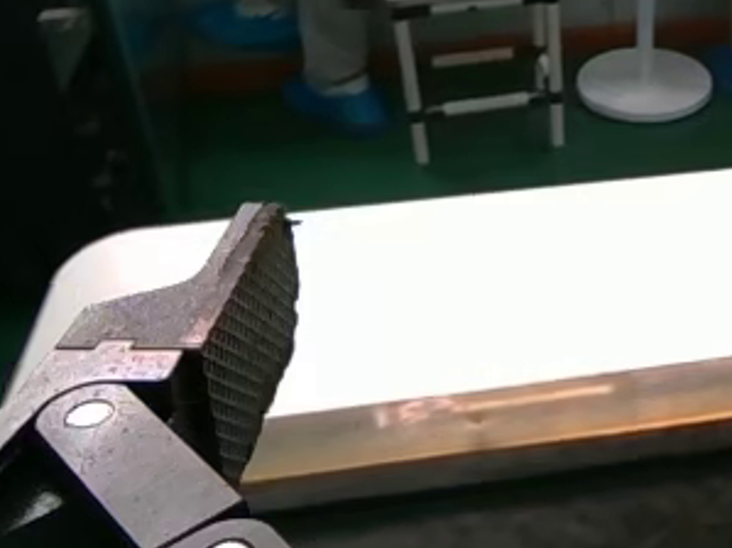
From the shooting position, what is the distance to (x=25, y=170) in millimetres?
1947

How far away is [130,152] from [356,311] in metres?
1.471

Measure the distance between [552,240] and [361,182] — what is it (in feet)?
5.007

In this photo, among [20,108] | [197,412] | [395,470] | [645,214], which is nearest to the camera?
[197,412]

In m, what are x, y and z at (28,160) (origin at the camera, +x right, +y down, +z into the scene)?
(-0.558, -0.198, 1.939)

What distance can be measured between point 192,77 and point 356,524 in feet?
6.964

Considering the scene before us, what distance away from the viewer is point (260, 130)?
2.435m

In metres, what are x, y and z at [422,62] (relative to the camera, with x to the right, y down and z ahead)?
(0.126, -0.465, 2.342)

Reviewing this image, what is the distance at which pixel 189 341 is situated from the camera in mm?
121

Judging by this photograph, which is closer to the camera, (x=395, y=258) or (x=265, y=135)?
(x=395, y=258)

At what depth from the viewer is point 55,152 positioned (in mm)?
1929

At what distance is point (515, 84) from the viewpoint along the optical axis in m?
2.306

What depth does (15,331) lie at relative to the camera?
6.966 ft

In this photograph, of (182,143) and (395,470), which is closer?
(395,470)

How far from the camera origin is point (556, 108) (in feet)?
7.216

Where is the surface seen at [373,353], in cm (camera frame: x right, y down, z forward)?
(0.7, 4.7, 65.2)

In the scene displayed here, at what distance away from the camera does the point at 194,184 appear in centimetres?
230.2

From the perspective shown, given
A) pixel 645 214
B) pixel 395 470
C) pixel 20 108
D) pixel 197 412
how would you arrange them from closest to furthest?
pixel 197 412
pixel 395 470
pixel 645 214
pixel 20 108

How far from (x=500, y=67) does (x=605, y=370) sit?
1797 mm

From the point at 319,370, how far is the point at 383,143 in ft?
5.663

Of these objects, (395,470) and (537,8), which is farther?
(537,8)

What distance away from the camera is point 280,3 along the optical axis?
243.4 cm

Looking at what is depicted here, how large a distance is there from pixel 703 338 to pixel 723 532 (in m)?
0.149
